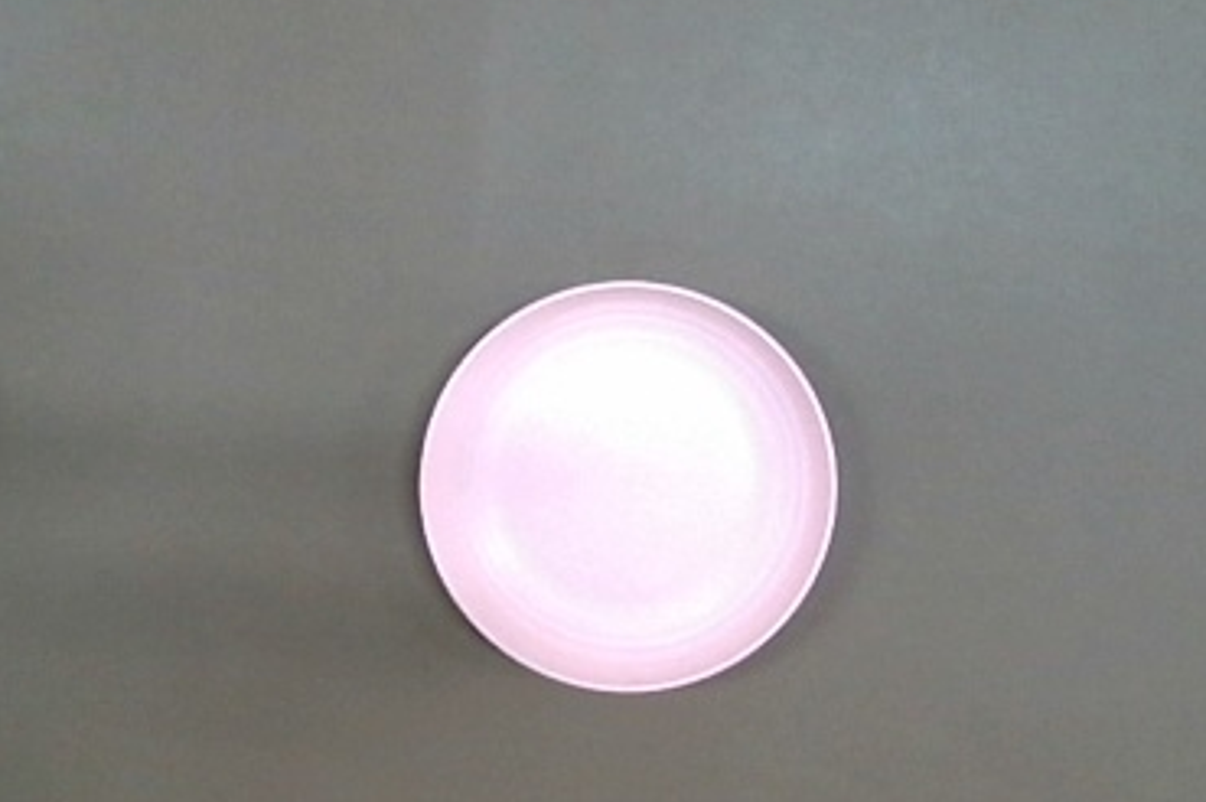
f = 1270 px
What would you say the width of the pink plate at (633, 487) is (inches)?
7.8 inches
